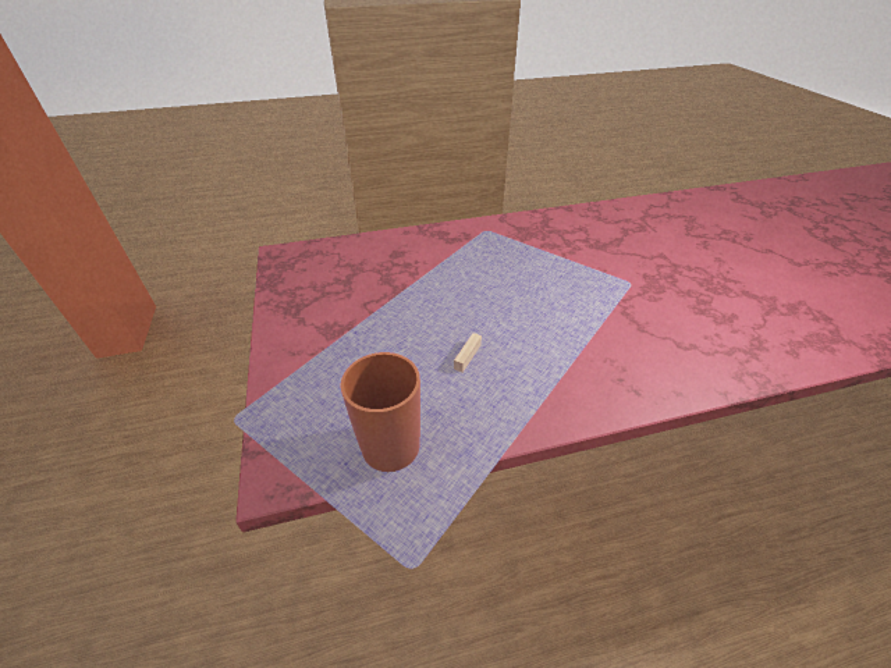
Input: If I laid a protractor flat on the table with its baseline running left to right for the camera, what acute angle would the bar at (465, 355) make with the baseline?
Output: 63 degrees
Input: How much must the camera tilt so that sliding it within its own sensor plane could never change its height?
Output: 47 degrees
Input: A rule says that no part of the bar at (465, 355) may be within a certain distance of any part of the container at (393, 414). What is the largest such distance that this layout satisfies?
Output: 11.9 cm
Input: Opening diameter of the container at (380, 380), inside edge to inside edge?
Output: 8.0 cm
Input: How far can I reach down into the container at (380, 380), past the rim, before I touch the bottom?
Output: 12.4 cm
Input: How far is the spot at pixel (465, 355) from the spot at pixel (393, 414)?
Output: 22.6 cm
